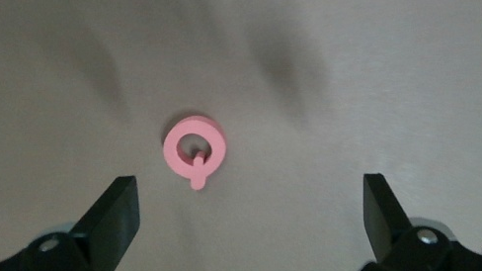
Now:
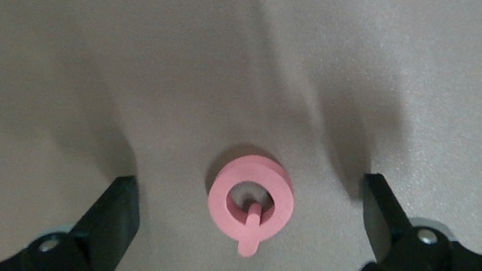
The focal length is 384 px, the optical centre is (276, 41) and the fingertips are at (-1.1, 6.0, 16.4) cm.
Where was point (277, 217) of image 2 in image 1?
[215, 156]
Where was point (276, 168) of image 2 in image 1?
[210, 122]
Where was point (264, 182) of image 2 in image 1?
[202, 133]
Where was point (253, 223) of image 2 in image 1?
[198, 163]
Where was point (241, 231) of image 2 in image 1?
[191, 171]
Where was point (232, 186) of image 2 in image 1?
[180, 138]
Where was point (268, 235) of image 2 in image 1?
[211, 171]
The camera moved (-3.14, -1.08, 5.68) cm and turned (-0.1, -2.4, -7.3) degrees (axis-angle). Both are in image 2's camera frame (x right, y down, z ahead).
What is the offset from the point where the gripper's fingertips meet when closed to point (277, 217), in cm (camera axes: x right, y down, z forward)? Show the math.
In image 1: (215, 156)
Lens distortion: small
Corrected for the turn = (215, 156) rotated by (0.1, 2.4, 7.3) degrees = (217, 147)
Shift in y = 147 - 217 = -70 px
Pixels from centre = 147 - 41 = 106 px
Depth = (focal length · move down - pixels from centre · move ahead) / shift = (384 · (-1.08) - 106 · 5.68) / (-70) = (-414.72 - 602.08) / (-70) = -1016.8 / (-70) = 14.5 cm
Right of the camera = (x - centre x) · depth / focal length = (277 - 276) · 14.5 / 384 = 0.0 cm
Down from the camera = (y - centre y) · depth / focal length = (217 - 41) · 14.5 / 384 = 6.6 cm
Offset = (right, down, depth) - fingertips = (0.0, 6.6, 14.5) - (-1.1, 6.0, 16.4) = (1.1, 0.6, -1.9) cm
Between the fingers? yes
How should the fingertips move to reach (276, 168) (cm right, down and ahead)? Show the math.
In image 1: (210, 122)
Lens distortion: small
Corrected for the turn = (210, 122) rotated by (0.1, 2.4, 7.3) degrees = (217, 113)
Shift in x = 217 - 276 = -59 px
Pixels from centre = 217 - 276 = -59 px
Depth = (focal length · move right - pixels from centre · move ahead) / shift = (384 · (-3.14) - (-59) · 5.68) / (-59) = (-1205.76 - (-335.12)) / (-59) = -870.64 / (-59) = 14.8 cm
Right of the camera = (x - centre x) · depth / focal length = (276 - 276) · 14.8 / 384 = 0.0 cm
Down from the camera = (y - centre y) · depth / focal length = (168 - 41) · 14.8 / 384 = 4.9 cm
Offset = (right, down, depth) - fingertips = (0.0, 4.9, 14.8) - (-1.1, 6.0, 16.4) = (1.1, -1.1, -1.6) cm
Between the fingers? maybe
